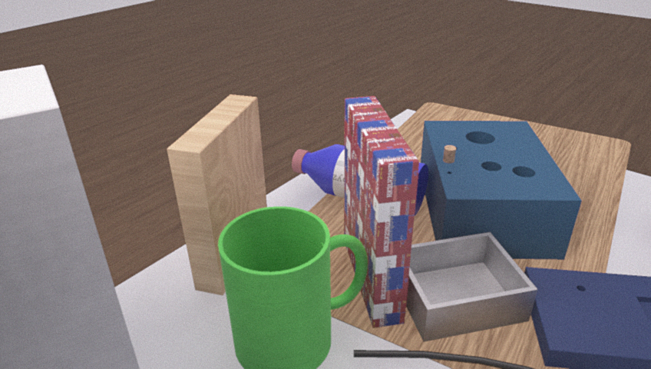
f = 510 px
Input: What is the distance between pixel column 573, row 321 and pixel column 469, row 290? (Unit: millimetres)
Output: 92
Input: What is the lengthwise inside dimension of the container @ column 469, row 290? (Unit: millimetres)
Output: 91
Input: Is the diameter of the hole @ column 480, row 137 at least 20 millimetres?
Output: Yes.
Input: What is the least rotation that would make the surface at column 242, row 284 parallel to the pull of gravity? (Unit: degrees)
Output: 0
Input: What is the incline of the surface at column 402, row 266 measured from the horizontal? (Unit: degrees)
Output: 90
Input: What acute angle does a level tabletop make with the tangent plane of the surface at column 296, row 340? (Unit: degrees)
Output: 90
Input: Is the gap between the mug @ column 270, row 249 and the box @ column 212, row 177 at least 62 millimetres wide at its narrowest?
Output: No.
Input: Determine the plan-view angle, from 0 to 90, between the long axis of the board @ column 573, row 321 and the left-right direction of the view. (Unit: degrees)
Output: 8
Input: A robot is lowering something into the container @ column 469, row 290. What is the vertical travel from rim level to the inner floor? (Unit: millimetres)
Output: 34
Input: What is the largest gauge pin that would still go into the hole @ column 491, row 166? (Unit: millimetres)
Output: 21
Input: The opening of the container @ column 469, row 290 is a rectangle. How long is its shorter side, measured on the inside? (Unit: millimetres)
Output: 74
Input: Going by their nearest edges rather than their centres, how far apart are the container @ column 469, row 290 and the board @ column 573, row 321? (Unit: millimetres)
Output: 3
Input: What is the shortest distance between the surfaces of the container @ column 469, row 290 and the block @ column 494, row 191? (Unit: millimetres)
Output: 6
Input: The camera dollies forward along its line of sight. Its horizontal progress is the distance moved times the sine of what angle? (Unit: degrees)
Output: 58
